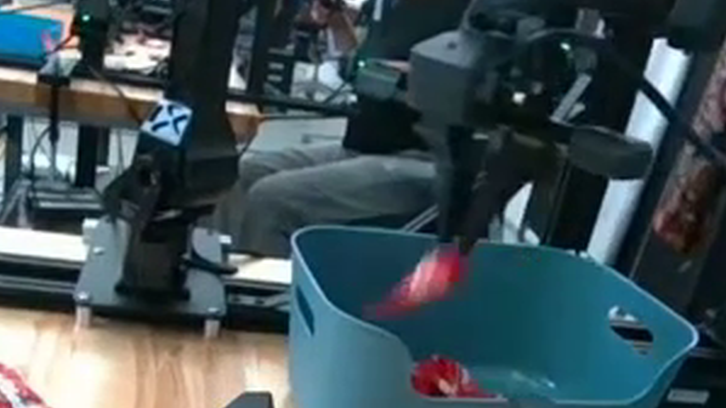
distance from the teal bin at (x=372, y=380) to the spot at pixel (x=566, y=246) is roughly 32 cm
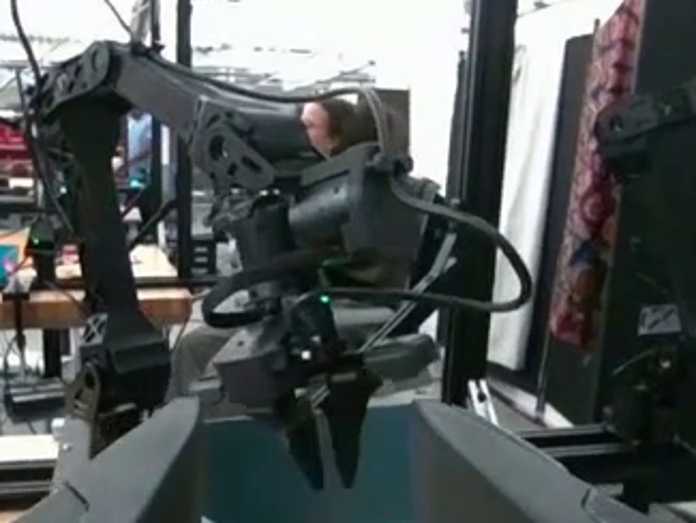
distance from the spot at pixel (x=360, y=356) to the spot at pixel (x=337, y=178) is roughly 12 cm
